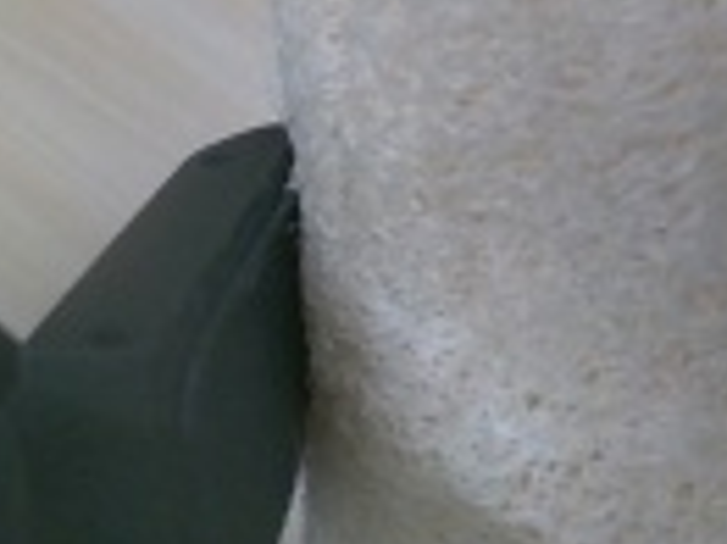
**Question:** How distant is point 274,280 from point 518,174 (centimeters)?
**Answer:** 1.9 cm

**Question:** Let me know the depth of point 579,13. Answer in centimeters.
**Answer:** 7.2 cm

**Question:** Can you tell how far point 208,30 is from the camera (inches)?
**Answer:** 12.5 in

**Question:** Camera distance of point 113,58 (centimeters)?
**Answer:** 33.9 cm

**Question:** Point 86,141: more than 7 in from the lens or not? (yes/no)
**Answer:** yes

